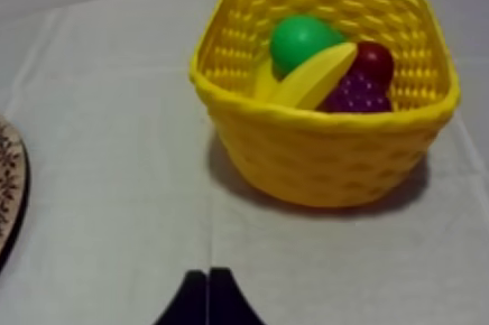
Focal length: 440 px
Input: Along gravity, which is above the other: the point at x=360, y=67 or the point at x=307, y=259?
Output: point at x=360, y=67
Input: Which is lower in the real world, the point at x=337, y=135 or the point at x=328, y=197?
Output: point at x=328, y=197
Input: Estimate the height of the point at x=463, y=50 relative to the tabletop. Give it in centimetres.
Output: 0.0
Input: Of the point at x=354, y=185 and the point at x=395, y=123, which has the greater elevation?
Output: point at x=395, y=123
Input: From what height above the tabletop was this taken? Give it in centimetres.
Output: 26.7
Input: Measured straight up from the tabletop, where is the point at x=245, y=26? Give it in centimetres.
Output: 6.2
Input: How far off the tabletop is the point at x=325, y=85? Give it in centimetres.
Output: 4.4
